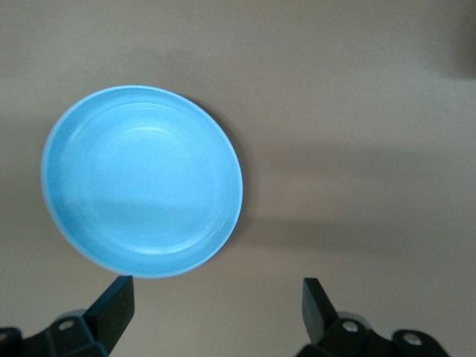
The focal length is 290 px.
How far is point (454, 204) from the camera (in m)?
0.31
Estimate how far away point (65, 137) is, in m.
0.28
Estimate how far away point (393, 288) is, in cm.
33.7
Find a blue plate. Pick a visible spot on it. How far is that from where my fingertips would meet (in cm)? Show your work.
Where the fingertips would meet: at (220, 284), depth ≈ 16.4 cm
Blue plate: at (143, 182), depth ≈ 30.4 cm
Ahead = object depth - fingertip depth = 30.4 - 16.4 = 14.0 cm
Right of the fingertips ≈ -9.1 cm
Down from the fingertips ≈ -5.7 cm
Total distance = √(ahead² + right² + down²) = √(14.0² + (-9.1)² + (-5.7)²) = 17.6 cm
